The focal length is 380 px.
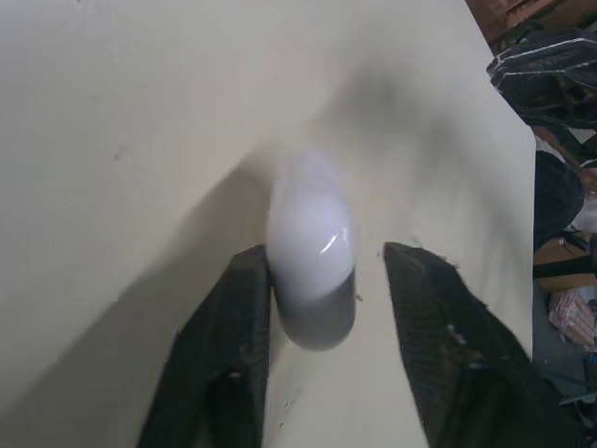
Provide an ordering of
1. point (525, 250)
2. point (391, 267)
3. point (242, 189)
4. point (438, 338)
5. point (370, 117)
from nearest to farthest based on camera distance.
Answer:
1. point (438, 338)
2. point (391, 267)
3. point (242, 189)
4. point (370, 117)
5. point (525, 250)

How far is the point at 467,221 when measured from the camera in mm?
266

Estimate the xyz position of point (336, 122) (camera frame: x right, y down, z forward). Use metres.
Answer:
(0.019, -0.051, 0.188)

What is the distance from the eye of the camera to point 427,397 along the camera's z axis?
0.071 m

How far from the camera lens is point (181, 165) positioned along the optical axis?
4.54 inches

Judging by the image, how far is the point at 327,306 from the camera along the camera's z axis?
8.0 centimetres

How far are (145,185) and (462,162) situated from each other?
259mm

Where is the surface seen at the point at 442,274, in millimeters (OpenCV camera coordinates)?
(28, 10, 74)

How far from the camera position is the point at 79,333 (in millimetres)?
85

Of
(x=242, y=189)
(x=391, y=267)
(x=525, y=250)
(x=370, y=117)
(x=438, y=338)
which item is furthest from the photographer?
(x=525, y=250)

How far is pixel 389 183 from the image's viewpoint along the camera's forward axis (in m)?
0.206

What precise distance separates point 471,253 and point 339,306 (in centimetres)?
20.3

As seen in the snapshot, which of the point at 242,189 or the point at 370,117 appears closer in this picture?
the point at 242,189

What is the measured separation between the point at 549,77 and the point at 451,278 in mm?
79

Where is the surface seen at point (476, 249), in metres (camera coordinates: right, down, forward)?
(0.126, 0.018, 0.263)

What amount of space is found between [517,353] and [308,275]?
0.039m

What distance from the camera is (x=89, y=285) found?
89mm

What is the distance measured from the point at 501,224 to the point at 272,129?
25.1 centimetres

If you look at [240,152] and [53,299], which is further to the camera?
[240,152]

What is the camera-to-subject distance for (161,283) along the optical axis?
0.328ft

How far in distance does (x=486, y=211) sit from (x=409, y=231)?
135mm

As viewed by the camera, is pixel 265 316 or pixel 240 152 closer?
pixel 265 316

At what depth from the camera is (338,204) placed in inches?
3.17
